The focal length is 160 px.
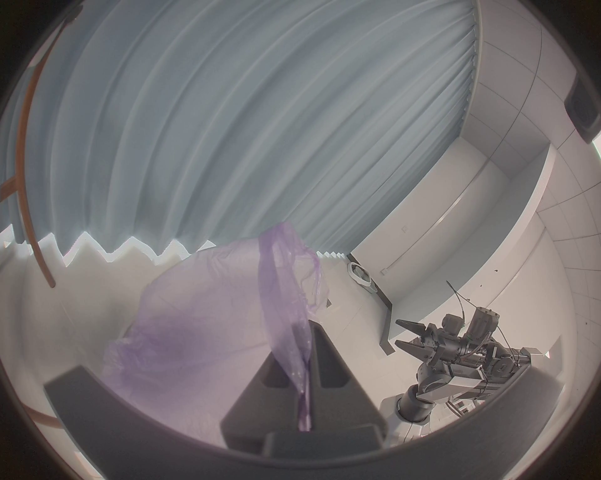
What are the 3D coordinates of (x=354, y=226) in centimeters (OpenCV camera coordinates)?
(52.3, -14.1, 151.8)

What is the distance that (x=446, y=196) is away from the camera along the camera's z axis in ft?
5.431

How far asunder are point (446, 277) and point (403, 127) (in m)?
1.467

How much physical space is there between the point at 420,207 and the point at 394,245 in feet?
2.053

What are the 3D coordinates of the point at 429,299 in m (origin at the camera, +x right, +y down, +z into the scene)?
(1.215, 0.556, 1.223)

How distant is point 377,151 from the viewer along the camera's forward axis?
85.8 centimetres

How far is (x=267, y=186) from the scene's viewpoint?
0.652 metres

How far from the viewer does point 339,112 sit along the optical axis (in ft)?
1.705

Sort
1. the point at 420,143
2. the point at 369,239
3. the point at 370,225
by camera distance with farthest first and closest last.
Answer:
1. the point at 369,239
2. the point at 370,225
3. the point at 420,143

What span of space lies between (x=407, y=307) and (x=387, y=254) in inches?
30.62

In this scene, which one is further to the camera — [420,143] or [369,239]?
[369,239]

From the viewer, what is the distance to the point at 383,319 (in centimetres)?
162.8

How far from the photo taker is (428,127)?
917 millimetres

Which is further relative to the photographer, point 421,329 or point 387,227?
point 387,227

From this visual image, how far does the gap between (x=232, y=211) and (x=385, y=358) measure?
1.618 meters

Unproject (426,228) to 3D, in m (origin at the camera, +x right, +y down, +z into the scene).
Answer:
(1.679, -0.157, 1.826)

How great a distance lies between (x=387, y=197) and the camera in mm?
1438

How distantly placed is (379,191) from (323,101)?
3.175 ft

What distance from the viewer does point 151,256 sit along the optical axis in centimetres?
52.0

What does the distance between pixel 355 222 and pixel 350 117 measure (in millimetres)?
968

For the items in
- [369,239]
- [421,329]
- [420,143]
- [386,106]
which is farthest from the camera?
[369,239]

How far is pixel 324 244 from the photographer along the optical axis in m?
1.449

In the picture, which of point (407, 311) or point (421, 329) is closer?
point (421, 329)
